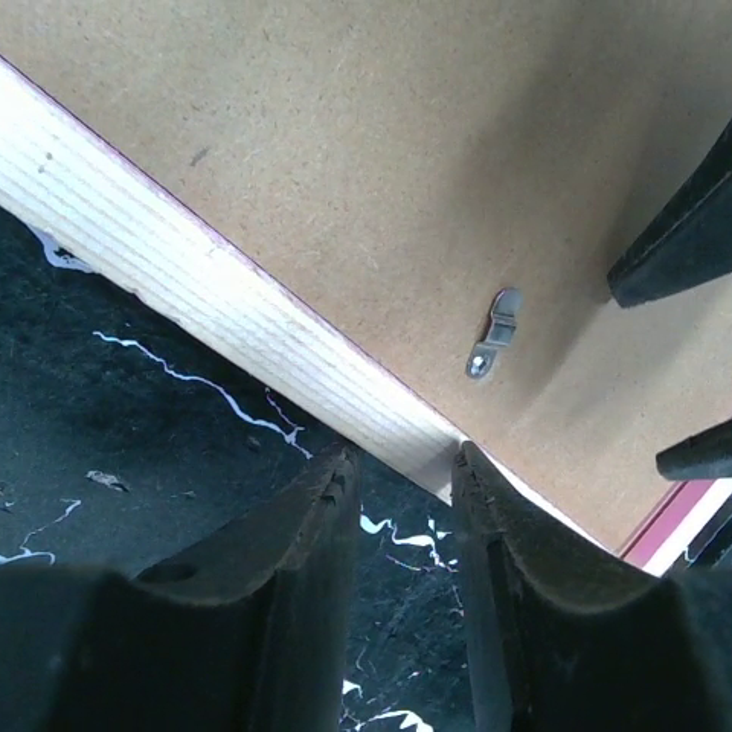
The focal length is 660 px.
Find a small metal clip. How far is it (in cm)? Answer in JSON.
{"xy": [508, 301], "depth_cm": 15.0}
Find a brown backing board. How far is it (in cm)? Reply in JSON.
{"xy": [432, 151], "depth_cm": 12.6}
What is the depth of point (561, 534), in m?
0.090
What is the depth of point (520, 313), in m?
0.156
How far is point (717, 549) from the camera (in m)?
0.297
